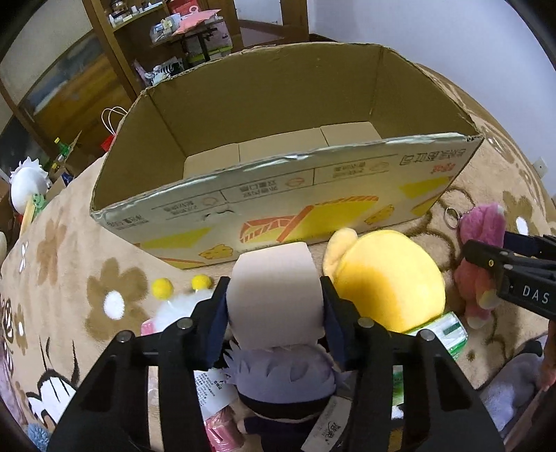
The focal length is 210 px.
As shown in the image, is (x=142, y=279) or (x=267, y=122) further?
(x=267, y=122)

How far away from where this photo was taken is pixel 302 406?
0.094 metres

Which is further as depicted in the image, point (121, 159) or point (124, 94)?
point (124, 94)

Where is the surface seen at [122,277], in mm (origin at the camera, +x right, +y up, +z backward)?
(-168, -55, -188)

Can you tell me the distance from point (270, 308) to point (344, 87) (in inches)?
8.58

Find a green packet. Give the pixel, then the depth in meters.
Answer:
[441, 330], 0.086 meters

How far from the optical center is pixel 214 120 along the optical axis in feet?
0.655

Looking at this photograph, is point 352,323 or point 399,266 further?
point 399,266

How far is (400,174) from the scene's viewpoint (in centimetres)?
10.0

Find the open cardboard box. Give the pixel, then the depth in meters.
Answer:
(278, 194), 0.097 meters

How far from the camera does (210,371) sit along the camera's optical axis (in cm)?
13.4

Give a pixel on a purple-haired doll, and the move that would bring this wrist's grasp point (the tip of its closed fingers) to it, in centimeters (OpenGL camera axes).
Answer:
[281, 379], offset (0.4, -5.1, 3.2)

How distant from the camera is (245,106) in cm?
19.1

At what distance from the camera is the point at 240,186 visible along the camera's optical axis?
0.086 m

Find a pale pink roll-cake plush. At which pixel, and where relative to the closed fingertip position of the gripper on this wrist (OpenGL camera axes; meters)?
(274, 292), offset (0.000, 0.004, 0.033)

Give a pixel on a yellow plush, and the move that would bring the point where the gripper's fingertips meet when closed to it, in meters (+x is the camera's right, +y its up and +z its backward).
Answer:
(385, 278), offset (0.070, 0.002, 0.010)

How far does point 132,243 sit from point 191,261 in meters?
0.055

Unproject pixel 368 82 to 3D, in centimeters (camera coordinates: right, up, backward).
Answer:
(9.9, 15.5, -17.5)

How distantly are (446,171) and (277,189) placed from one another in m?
0.116

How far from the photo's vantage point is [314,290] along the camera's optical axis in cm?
9.8

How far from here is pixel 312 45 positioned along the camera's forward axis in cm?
13.9

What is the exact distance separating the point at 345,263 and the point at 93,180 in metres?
0.404
